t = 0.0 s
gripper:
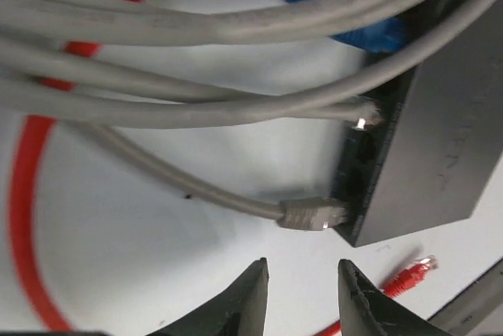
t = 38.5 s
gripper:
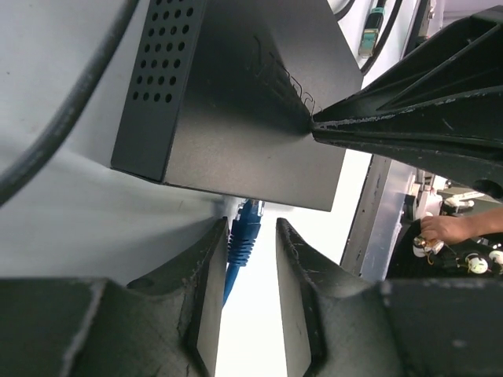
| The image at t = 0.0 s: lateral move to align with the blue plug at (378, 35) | right by 2.7 cm |
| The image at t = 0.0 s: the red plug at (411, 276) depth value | 26.1 cm |
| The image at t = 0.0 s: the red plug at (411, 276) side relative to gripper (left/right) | right |
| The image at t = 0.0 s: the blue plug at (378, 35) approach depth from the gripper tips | 4.5 cm |
